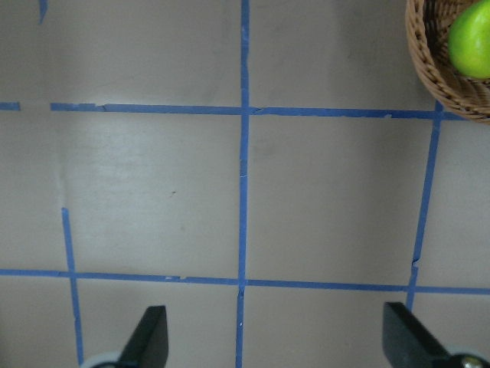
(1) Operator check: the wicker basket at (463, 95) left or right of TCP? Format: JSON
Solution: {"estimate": "right"}
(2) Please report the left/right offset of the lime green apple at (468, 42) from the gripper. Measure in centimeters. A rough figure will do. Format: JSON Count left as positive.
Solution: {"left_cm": -21}
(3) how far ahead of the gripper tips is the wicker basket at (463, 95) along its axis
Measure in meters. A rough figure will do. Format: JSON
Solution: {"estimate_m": 0.23}
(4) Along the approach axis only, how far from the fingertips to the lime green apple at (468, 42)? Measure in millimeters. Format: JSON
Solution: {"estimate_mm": 211}
